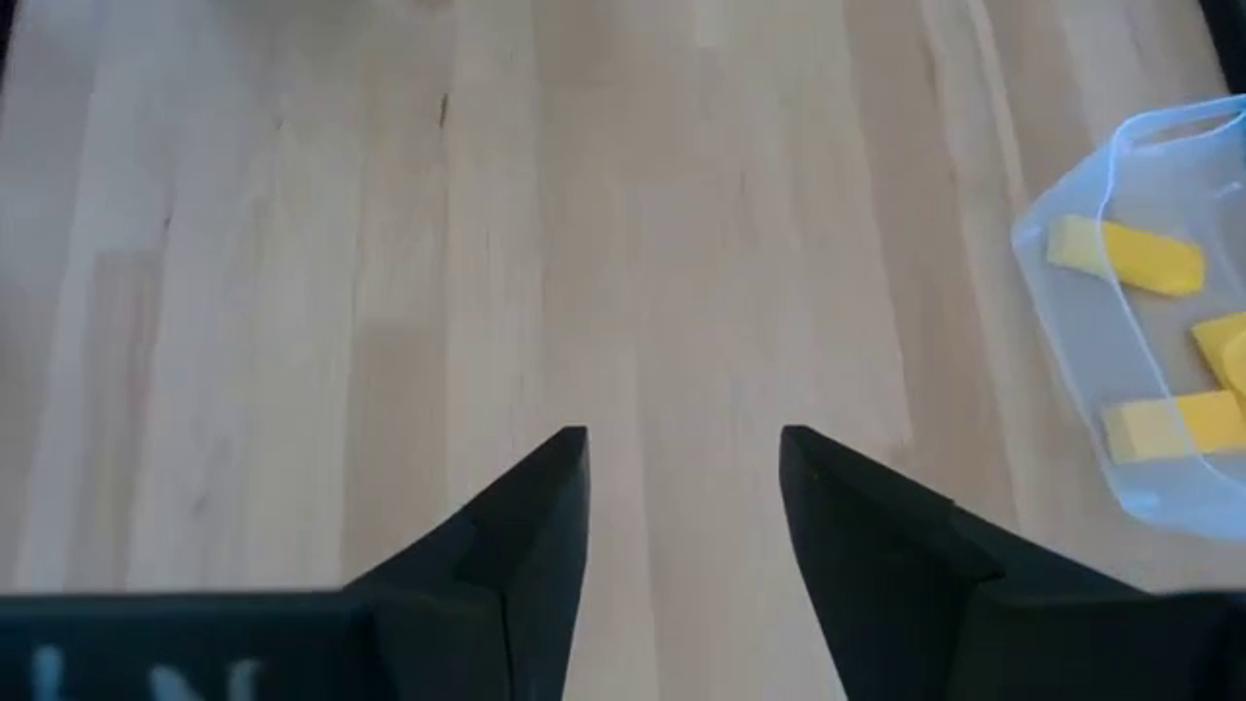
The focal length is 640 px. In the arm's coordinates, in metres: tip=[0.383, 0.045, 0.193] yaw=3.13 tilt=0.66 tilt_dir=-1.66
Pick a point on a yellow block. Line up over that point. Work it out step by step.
Yellow block: at (1157, 263)
Spot straight below the gripper: (616, 514)
Offset right in the picture ≈ 0.292 m
Offset up in the picture ≈ 0.129 m
Picture right, in the arm's axes = (cos(yaw), sin(yaw)) = (cos(3.13), sin(3.13)) = (-1.000, 0.012)
Picture up, in the arm's axes = (-sin(yaw), cos(yaw)) = (-0.012, -1.000)
Move = offset right × picture right + offset up × picture up = 0.292 × (-1.000, 0.012) + 0.129 × (-0.012, -1.000) = (-0.294, -0.125) m
Target = tip + move = (0.383, 0.045) + (-0.294, -0.125) = (0.089, -0.080) m
Distance to move = √((-0.294)² + (-0.125)²) = 0.319 m
Lined up before moving (within 0.02 m)? 0.319 ≥ 0.02, so no
